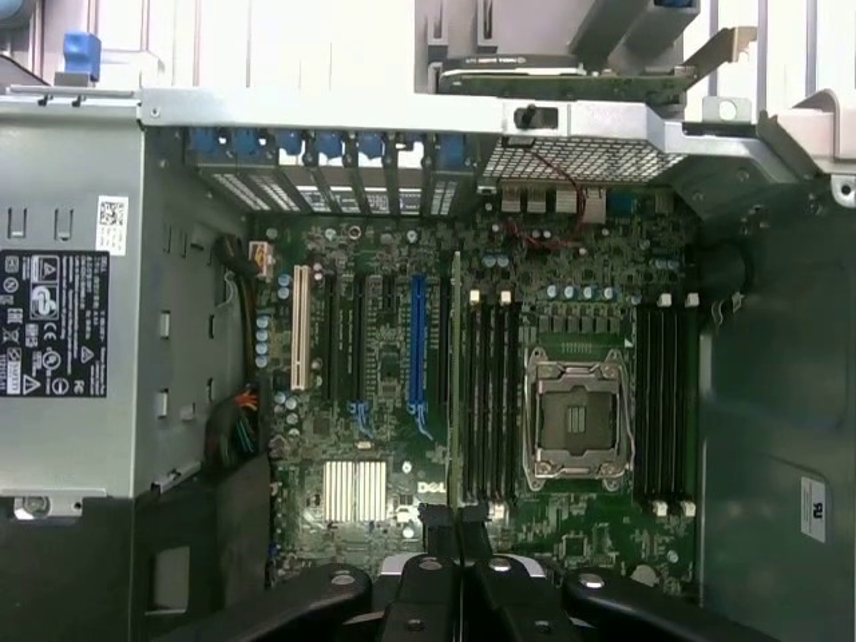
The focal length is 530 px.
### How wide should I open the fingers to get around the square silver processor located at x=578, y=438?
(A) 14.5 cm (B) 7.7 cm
B

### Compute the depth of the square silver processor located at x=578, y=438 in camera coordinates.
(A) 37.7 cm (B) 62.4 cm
A

